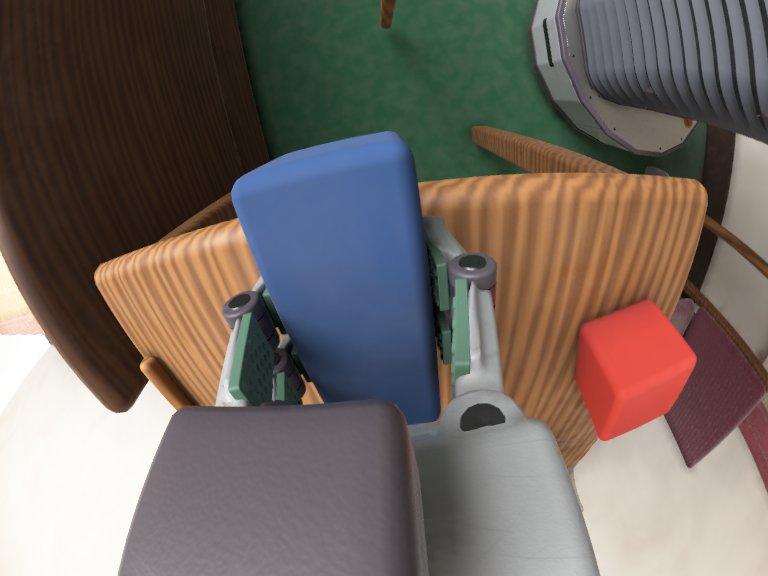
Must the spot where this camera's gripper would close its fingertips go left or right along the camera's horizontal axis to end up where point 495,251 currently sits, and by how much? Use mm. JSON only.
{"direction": "right", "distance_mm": 83}

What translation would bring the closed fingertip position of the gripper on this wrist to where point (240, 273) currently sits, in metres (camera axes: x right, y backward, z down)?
(-0.103, -0.074, -0.013)

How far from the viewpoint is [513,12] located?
1.830 ft

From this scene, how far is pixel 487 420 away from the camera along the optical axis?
4.6 cm

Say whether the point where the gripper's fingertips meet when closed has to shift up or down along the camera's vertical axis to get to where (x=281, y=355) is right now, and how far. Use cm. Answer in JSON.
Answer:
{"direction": "down", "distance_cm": 2.6}

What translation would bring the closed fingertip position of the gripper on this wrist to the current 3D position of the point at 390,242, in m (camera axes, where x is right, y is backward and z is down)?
(0.010, 0.053, -0.015)

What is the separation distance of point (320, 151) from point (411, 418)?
12.0cm

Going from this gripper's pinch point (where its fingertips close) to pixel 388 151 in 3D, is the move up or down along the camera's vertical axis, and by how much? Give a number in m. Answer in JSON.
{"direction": "up", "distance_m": 0.036}

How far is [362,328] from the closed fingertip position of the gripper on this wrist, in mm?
38

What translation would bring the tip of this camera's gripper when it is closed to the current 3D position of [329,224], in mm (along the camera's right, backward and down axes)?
(-7, 56, -19)

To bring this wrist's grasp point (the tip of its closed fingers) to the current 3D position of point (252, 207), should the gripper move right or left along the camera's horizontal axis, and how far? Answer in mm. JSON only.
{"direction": "left", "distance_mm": 29}

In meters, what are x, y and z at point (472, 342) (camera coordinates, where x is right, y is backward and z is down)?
(0.020, -0.065, 0.012)

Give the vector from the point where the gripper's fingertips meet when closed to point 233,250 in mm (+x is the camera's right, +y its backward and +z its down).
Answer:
(-103, -63, -30)

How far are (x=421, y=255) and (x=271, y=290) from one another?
49 millimetres

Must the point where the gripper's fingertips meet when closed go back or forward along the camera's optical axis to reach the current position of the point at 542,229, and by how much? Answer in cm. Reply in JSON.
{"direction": "forward", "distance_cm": 4.0}

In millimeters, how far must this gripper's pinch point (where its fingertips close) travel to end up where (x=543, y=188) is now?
131

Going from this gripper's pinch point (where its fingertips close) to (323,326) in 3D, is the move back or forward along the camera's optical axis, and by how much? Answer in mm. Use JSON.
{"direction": "back", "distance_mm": 36}

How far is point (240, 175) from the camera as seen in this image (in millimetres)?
668

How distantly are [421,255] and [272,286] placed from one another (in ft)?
0.158

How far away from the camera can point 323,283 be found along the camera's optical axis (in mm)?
90
